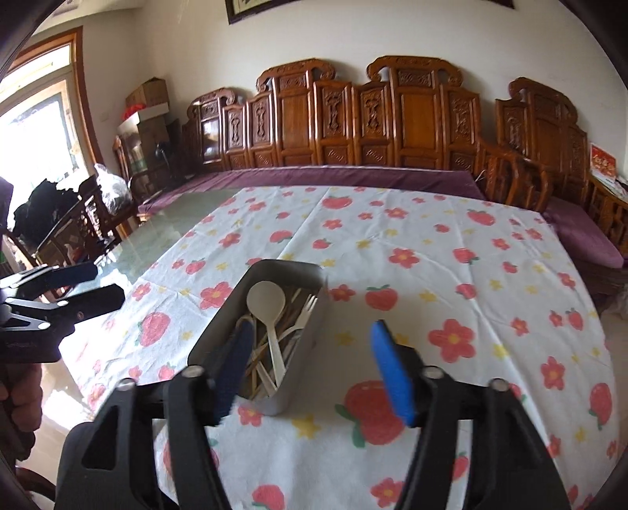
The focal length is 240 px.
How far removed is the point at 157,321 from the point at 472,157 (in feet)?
4.64

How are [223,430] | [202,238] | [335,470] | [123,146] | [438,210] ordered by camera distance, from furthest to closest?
[123,146] > [202,238] > [438,210] > [223,430] > [335,470]

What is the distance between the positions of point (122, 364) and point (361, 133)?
1.36 m

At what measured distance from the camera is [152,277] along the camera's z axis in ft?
1.56

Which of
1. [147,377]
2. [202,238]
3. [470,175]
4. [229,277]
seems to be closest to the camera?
[147,377]

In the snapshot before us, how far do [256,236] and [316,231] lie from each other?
0.456 feet

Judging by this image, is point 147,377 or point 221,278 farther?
point 221,278

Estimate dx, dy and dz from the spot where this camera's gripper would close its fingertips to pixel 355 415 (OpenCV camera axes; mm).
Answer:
(45, 126, 92)

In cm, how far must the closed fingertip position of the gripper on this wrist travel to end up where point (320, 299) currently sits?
17.7

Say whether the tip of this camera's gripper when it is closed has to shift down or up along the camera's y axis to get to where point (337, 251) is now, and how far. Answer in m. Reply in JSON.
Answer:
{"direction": "up", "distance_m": 0.062}

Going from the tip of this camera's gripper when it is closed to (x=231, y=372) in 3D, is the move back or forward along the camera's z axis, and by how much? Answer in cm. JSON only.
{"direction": "back", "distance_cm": 4.2}

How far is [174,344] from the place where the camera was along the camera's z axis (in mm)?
323

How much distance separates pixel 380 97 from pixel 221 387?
137.9 centimetres

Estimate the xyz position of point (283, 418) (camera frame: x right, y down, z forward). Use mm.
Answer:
(-32, 170, 228)

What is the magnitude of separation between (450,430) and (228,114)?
6.021 ft

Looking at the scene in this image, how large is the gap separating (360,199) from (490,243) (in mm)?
346

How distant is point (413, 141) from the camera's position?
1057 mm

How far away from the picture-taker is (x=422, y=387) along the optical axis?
70 millimetres

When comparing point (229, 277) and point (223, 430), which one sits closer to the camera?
point (223, 430)

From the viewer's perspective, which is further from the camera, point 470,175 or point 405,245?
point 470,175

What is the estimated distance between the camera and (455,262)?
0.38 metres

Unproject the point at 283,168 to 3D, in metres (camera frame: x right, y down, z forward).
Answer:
(-0.173, -0.571, 1.344)

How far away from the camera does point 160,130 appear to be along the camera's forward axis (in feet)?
4.82

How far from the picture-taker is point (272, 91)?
120.1cm

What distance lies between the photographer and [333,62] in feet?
3.32

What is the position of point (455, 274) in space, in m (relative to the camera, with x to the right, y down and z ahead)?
(0.243, 0.016, 0.360)

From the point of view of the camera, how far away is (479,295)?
12.38 inches
